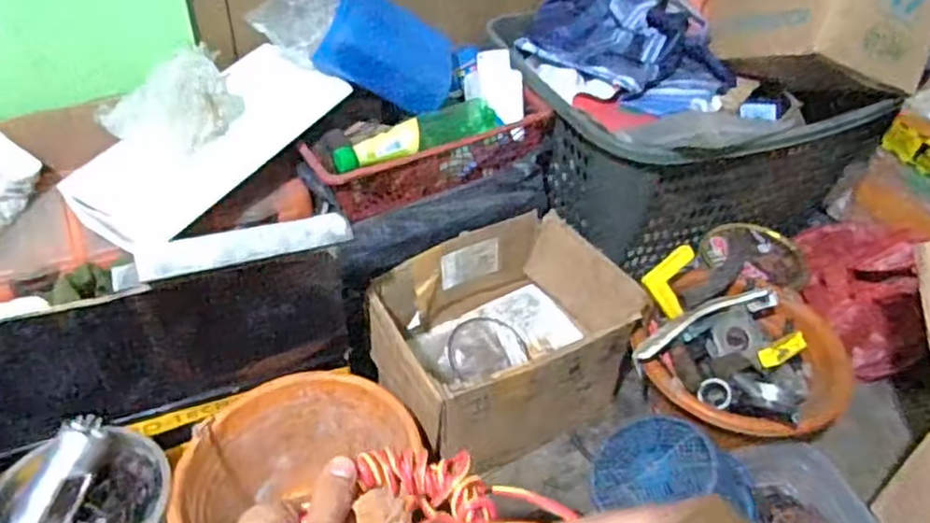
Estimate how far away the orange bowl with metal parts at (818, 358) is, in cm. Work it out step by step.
Opposite edges: (633, 358), (851, 358)
True size ≈ 27.2 cm
Size in pixels = 851 − 633 = 218 px
Focal length ≈ 710 px
Depth = focal length × true size ÷ size in pixels = 710 × 27.2 ÷ 218 = 88.6 cm
